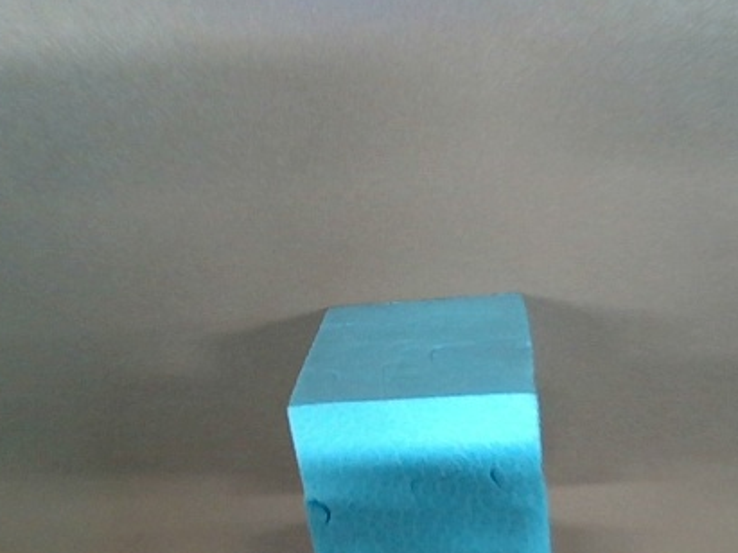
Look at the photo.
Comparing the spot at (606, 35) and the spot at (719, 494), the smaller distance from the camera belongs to the spot at (606, 35).
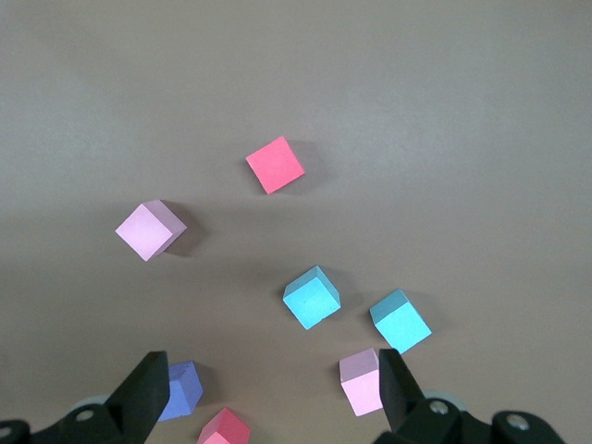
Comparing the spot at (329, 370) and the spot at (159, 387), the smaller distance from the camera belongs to the spot at (159, 387).
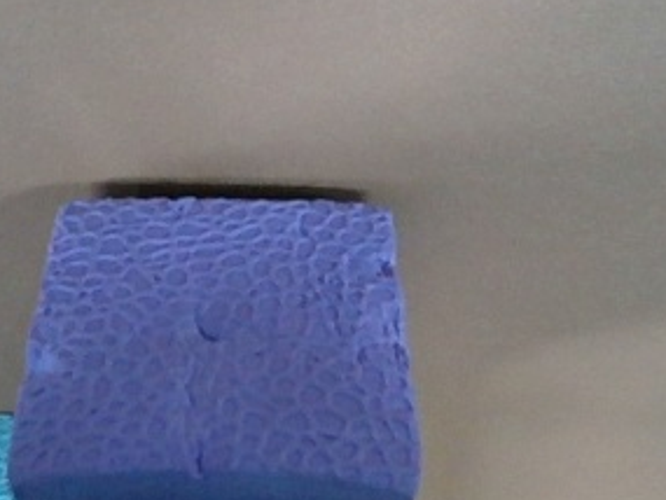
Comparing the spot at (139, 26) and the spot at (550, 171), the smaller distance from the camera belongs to the spot at (139, 26).
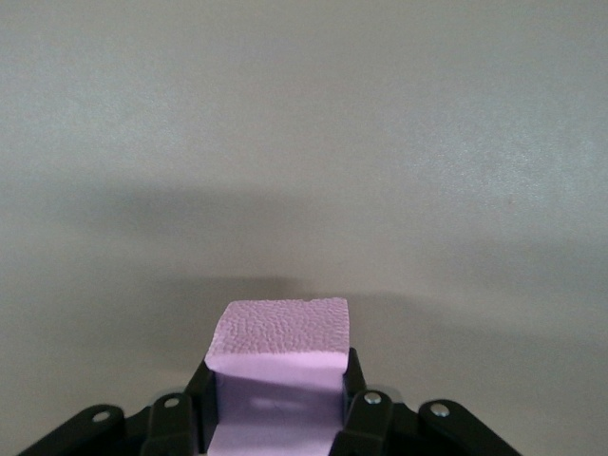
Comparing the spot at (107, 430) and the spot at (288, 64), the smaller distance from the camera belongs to the spot at (107, 430).
